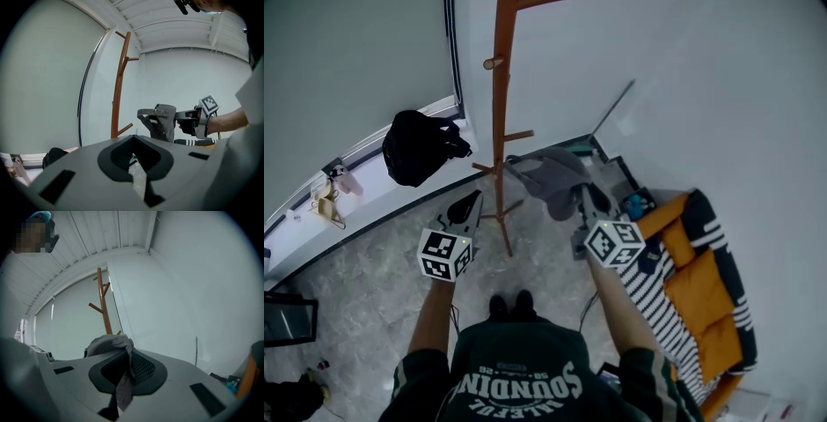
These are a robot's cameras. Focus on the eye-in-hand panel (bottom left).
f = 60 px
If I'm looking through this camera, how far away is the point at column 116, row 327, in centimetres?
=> 90.3
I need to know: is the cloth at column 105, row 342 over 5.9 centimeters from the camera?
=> yes
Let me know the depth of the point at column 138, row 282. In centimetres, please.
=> 79.8
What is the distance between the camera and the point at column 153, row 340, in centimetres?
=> 65.0
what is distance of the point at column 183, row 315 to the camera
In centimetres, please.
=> 69.9
